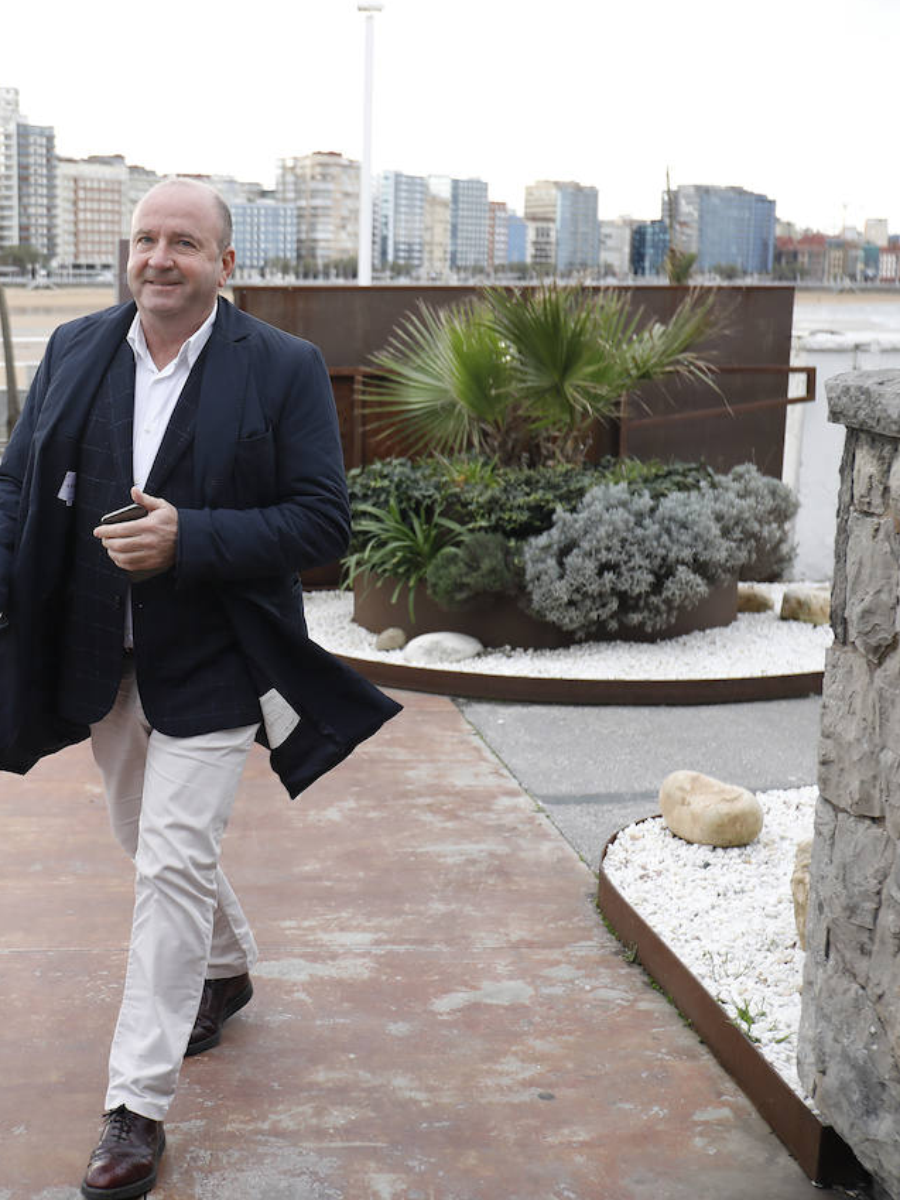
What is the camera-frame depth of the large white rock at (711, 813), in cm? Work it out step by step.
Edge pixels: (659, 795), (761, 829)
Actual size across the view ≈ 32.3 cm
Apparent size = sqrt((761 - 659)^2 + (829 - 795)^2) = 108 px
Focal length ≈ 1630 px
Distance from the camera = focal length * actual size / apparent size = 1630 * 32.3 / 108 = 487.5 cm
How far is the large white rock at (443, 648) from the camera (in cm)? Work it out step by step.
Edge pixels: (402, 650), (482, 645)
Actual size across the view ≈ 37.9 cm
Apparent size = sqrt((482 - 402)^2 + (650 - 645)^2) = 80 px
Distance from the camera = focal length * actual size / apparent size = 1630 * 37.9 / 80 = 772.2 cm
